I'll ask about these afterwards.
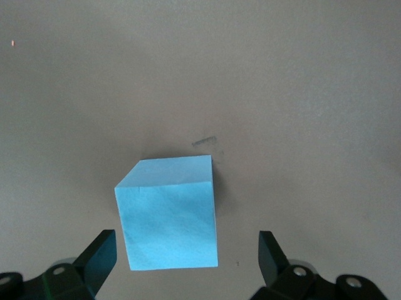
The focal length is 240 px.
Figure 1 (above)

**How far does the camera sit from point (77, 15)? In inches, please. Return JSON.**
{"estimate_in": 6.9}

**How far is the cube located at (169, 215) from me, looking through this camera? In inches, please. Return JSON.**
{"estimate_in": 5.7}

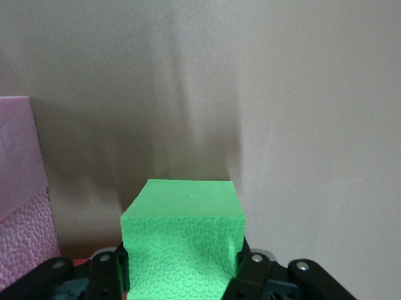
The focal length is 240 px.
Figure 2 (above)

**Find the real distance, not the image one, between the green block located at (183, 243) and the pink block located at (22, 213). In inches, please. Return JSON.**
{"estimate_in": 3.7}

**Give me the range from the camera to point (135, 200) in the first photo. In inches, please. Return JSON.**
{"estimate_in": 5.6}

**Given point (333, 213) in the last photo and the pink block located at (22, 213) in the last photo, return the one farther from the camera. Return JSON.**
{"estimate": "point (333, 213) in the last photo"}

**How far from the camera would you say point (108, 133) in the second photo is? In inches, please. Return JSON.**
{"estimate_in": 6.2}

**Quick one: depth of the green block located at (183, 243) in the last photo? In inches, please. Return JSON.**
{"estimate_in": 4.7}

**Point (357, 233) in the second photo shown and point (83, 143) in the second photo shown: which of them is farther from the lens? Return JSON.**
{"estimate": "point (357, 233) in the second photo shown"}

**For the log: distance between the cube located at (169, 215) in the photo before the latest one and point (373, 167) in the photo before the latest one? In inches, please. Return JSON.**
{"estimate_in": 6.7}

